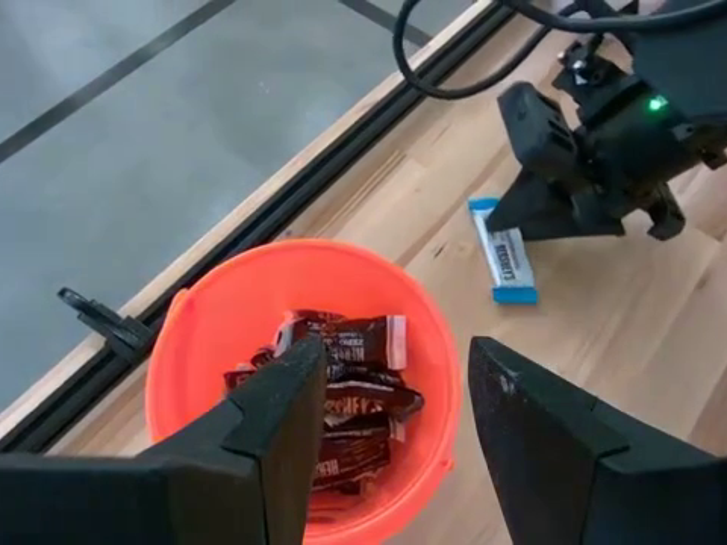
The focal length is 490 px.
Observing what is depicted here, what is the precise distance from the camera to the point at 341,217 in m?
0.407

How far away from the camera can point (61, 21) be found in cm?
183.0

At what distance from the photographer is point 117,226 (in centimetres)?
141.4

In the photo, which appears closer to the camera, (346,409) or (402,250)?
(346,409)

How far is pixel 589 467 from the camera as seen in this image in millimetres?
60

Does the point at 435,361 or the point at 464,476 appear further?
the point at 464,476

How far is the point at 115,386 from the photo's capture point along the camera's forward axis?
34.1 centimetres

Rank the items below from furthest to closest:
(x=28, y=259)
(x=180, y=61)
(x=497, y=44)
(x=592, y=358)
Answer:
(x=180, y=61), (x=28, y=259), (x=497, y=44), (x=592, y=358)

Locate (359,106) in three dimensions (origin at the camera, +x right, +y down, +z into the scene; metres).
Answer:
(-0.004, -0.152, 0.450)

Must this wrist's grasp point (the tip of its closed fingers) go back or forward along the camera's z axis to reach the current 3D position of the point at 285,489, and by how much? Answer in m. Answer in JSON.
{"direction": "back", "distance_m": 0.042}

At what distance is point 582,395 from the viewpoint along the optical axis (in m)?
0.076

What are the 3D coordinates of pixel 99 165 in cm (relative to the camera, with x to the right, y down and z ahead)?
(-82.7, -33.4, 151.6)

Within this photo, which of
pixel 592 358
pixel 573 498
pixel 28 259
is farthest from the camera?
pixel 28 259

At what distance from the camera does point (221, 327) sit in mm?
279

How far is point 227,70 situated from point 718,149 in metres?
1.690

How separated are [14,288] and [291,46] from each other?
1.184 m

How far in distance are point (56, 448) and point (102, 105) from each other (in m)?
1.625

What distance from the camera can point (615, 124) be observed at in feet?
1.016

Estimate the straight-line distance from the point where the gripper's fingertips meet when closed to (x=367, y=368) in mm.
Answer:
179

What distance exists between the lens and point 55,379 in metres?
0.335

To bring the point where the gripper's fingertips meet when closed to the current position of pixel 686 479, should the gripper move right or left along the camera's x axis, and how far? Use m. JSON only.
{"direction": "right", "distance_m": 0.022}

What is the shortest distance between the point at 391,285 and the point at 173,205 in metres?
1.334

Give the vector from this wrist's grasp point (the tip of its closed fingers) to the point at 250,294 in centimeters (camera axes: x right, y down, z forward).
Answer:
(-7.3, -0.7, 17.0)

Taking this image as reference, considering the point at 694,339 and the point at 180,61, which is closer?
the point at 694,339

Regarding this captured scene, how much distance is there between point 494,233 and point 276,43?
1.637 metres

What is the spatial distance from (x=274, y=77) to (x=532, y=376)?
5.795 ft

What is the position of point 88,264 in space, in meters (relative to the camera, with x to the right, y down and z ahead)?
(-0.773, -0.023, 1.360)
